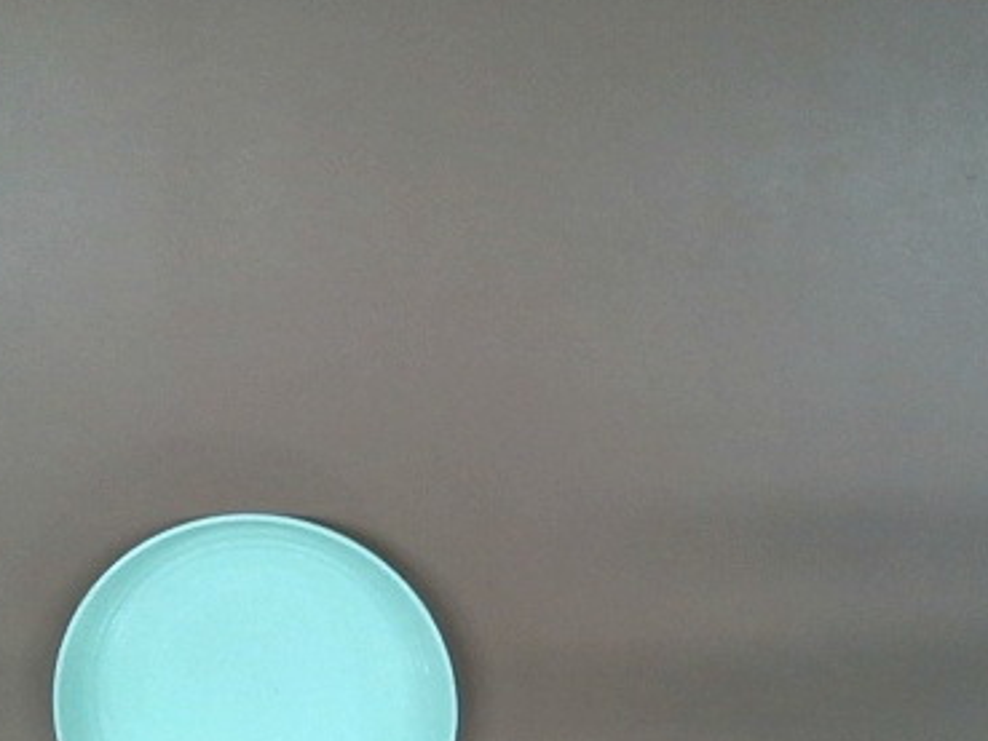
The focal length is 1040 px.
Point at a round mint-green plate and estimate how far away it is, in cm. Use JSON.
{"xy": [253, 675], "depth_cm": 52.3}
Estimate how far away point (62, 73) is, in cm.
48.1
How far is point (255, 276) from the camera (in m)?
0.493
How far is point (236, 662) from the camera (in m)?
0.522
